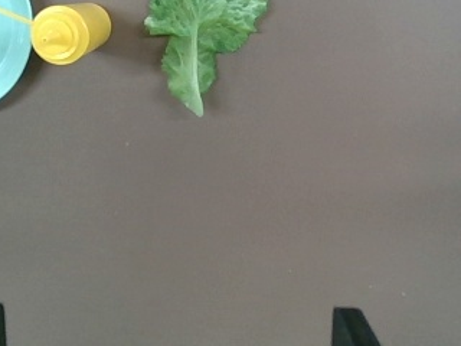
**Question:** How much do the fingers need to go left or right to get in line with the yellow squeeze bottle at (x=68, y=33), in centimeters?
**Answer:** left 10.0 cm

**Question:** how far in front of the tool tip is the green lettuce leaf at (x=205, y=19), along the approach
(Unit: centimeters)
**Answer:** 41.8 cm

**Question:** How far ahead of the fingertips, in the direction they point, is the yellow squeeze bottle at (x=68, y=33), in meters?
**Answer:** 0.293 m

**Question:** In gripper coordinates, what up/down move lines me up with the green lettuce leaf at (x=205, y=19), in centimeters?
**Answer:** up 11.2 cm

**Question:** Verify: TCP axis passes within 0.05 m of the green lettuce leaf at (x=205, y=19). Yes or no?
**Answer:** no

